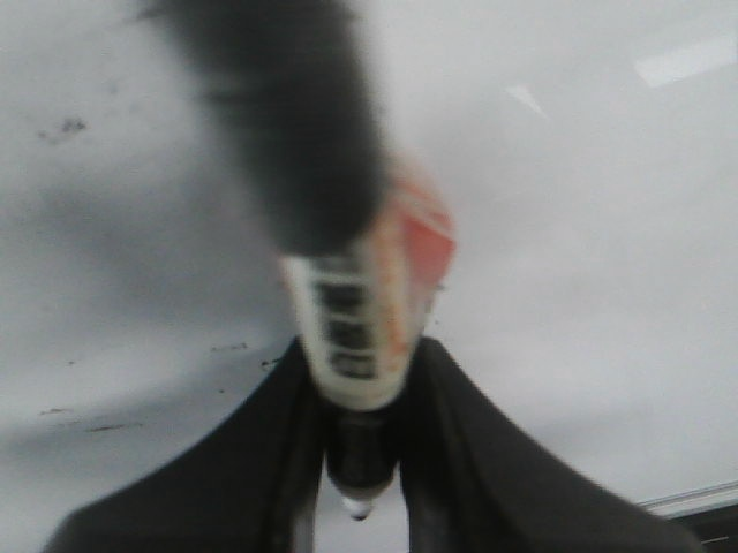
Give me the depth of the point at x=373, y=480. Approximately 11.2 centimetres
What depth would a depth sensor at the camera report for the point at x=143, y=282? Approximately 10.4 centimetres
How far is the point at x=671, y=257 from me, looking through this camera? Approximately 11.6 centimetres
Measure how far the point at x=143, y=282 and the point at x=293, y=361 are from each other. Approximately 3.1 centimetres
